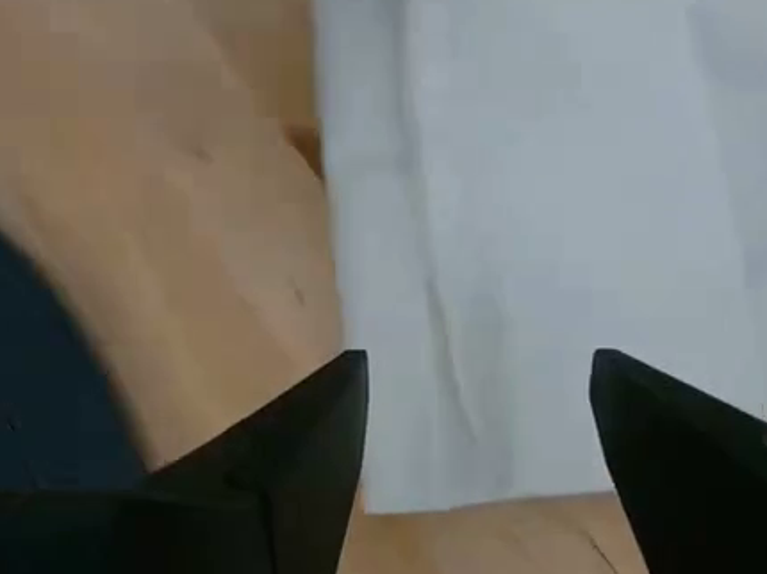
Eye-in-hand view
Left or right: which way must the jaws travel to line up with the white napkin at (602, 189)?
Right
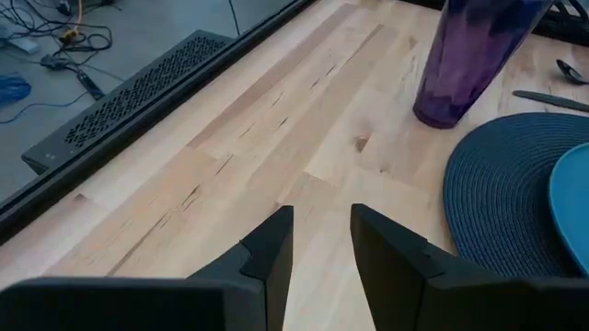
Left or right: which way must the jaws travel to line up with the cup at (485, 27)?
Right
